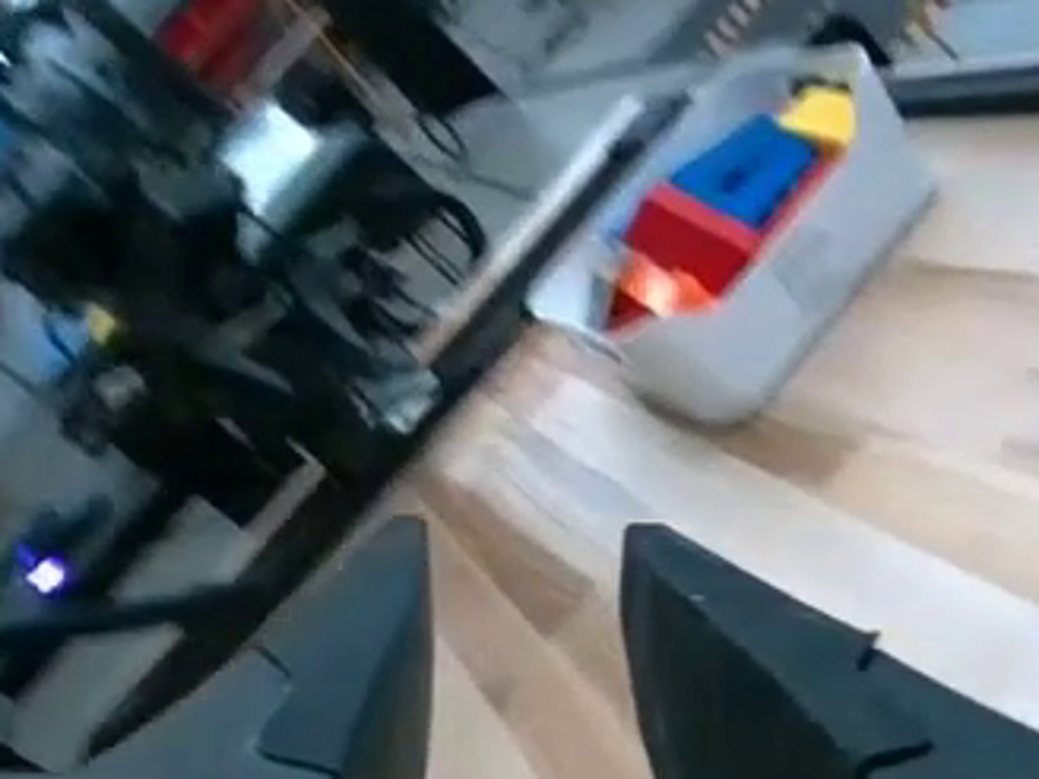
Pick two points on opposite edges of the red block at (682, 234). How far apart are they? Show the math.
Real span ≈ 6.4 cm
Edges: (636, 210), (746, 268)
Apparent span = √((746 − 636)² + (268 − 210)²) = 124 px
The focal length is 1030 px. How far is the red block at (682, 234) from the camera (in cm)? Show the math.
Distance from the camera = focal length × real span ÷ apparent span = 1030 × 6.4 ÷ 124 = 53.2 cm
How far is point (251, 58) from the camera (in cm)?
485.0
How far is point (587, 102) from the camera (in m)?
3.907
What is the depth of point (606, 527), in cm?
54.7
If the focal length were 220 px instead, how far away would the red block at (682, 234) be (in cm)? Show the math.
Distance from the camera = focal length × real span ÷ apparent span = 220 × 6.4 ÷ 124 = 11.4 cm
